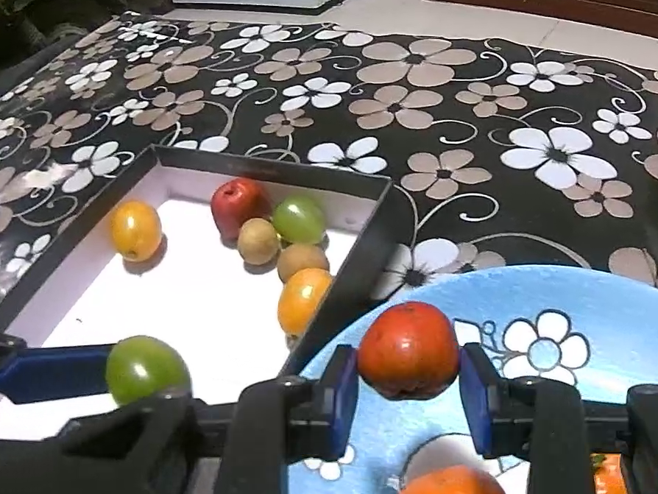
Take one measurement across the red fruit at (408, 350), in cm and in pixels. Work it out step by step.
Physical size ≈ 2.5 cm
Endpoints: (408, 302), (408, 398)
Size in pixels = 398 − 302 = 96 px
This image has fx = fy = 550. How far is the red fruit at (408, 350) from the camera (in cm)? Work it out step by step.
Depth = focal length × physical size ÷ size in pixels = 550 × 2.5 ÷ 96 = 14.3 cm
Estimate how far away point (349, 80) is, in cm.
46.3
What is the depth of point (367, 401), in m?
0.220
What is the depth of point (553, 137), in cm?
36.9
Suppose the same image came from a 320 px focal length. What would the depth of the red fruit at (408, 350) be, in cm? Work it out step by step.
Depth = focal length × physical size ÷ size in pixels = 320 × 2.5 ÷ 96 = 8.3 cm
